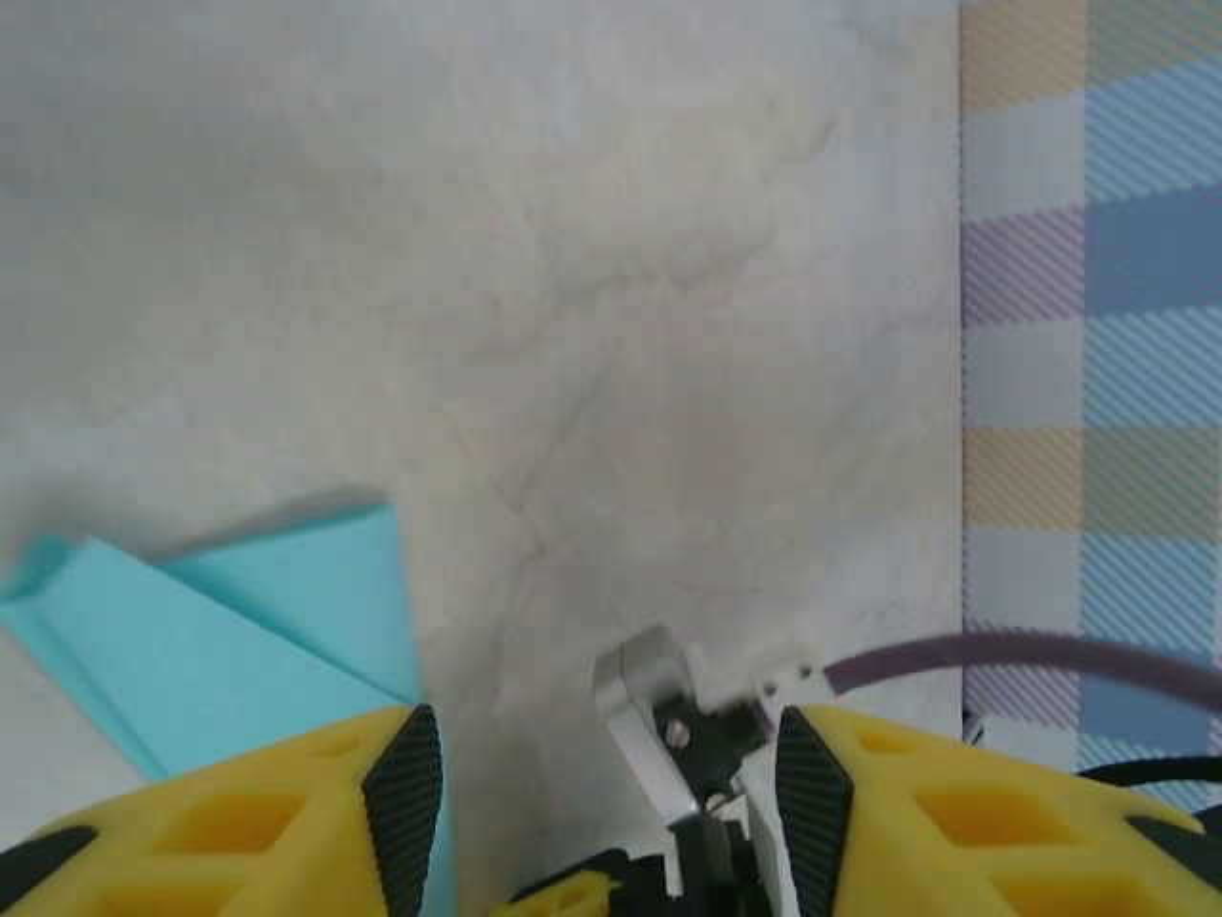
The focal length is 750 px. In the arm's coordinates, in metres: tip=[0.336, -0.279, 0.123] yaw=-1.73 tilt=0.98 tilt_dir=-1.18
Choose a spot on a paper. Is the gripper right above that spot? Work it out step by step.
Paper: pixel (230, 631)
Where the gripper would land: (214, 627)
Offset right in the picture: about 0.003 m
Offset up in the picture: about -0.001 m
Picture right, in the arm's axes = (cos(yaw), sin(yaw)) = (cos(-1.73), sin(-1.73)) = (-0.159, -0.987)
Picture up, in the arm's axes = (-sin(yaw), cos(yaw)) = (0.987, -0.159)
Move = offset right * picture right + offset up * picture up = 0.003 * (-0.159, -0.987) + (-0.001) * (0.987, -0.159) = (-0.001, -0.003) m
New position = tip + move = (0.336, -0.279) + (-0.001, -0.003) = (0.335, -0.282) m
Length of the move = sqrt((-0.001)^2 + (-0.003)^2) = 0.003 m
Lined up (within 0.02 m)? 0.003 < 0.02, so yes
